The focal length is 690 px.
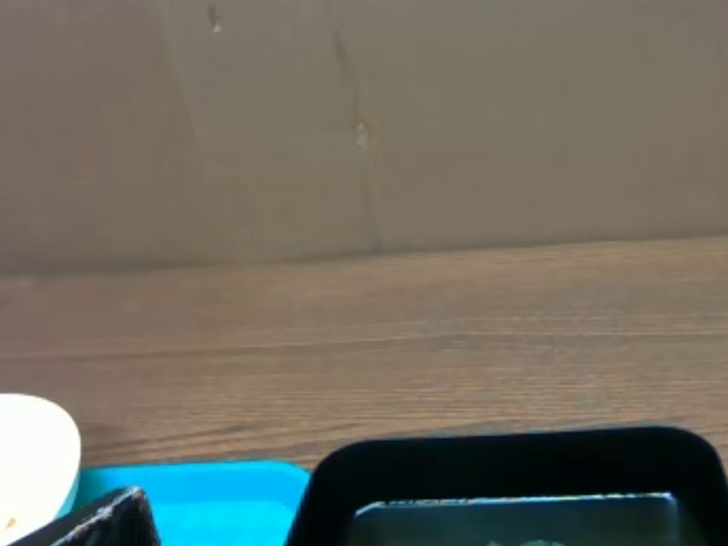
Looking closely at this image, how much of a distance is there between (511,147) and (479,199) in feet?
0.188

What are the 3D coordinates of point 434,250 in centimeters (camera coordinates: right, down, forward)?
(6.9, -2.1, 64.8)

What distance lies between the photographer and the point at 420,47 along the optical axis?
564 mm

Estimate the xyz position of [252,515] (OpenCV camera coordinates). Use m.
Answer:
(-0.056, 0.127, 0.372)

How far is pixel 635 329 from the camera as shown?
1.509ft

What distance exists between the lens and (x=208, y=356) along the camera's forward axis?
0.546 m

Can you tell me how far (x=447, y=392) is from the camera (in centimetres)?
44.1

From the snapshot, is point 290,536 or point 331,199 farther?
point 331,199

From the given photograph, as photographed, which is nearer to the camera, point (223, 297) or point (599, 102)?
point (599, 102)

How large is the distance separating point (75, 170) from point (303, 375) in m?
0.354

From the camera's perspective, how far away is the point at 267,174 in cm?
65.4

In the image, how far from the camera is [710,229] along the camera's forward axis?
0.574m

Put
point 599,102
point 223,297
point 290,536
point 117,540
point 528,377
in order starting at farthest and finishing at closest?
point 223,297 > point 599,102 > point 528,377 > point 290,536 > point 117,540

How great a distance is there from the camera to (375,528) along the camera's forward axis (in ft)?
1.121

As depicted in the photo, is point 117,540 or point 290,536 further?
point 290,536

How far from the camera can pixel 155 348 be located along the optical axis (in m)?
0.573

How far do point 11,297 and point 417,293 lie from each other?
41.3cm

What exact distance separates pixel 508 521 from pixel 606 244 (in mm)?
339

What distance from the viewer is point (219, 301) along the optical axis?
63.1 centimetres

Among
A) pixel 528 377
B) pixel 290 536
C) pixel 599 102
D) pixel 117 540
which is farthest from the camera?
pixel 599 102

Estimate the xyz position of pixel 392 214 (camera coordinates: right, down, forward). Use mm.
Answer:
(29, -54, 642)

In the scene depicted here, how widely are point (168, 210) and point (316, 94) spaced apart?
0.197m

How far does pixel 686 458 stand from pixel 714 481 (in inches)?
0.78
